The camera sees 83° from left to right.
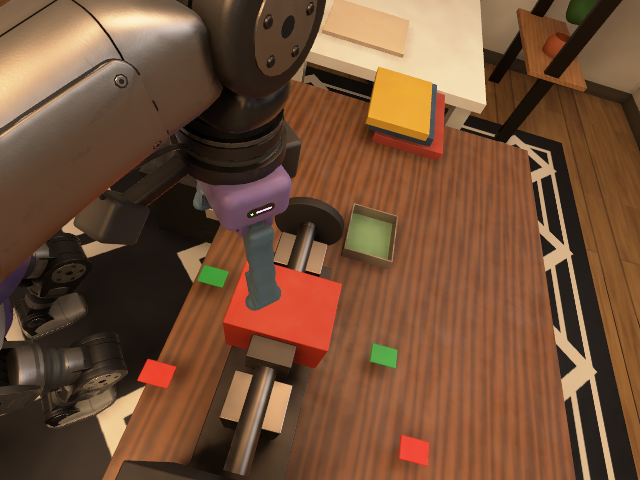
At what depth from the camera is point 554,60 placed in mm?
1850

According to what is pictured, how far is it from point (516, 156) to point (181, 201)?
1145mm

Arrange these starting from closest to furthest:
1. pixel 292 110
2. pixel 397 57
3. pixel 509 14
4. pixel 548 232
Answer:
pixel 292 110 → pixel 397 57 → pixel 548 232 → pixel 509 14

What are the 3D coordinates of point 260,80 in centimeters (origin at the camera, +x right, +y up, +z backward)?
(-2.6, 6.9, -15.7)

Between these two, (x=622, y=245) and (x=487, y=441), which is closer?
(x=487, y=441)

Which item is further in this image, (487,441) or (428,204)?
(428,204)

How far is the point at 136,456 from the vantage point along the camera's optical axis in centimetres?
55.8

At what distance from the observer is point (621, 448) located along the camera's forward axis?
1.413 meters

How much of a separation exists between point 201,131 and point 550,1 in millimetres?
2861

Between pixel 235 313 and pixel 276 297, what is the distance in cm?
18.3

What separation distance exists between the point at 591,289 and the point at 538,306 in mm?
1287

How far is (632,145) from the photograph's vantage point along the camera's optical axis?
8.433 ft

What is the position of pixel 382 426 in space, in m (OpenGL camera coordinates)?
(0.111, -0.331, -0.643)

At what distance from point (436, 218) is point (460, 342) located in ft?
1.036

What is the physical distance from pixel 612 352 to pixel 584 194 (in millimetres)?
996

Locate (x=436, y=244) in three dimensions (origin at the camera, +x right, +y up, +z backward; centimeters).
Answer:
(28.2, -1.1, -87.8)

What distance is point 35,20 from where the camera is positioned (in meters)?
0.104

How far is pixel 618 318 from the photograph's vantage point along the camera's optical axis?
69.10 inches

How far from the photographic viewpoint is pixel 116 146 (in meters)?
0.126

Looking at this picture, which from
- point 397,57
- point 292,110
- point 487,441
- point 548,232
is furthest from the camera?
point 548,232

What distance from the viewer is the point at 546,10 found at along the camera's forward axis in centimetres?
225.0

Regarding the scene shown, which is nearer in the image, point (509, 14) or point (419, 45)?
point (419, 45)

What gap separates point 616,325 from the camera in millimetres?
1731
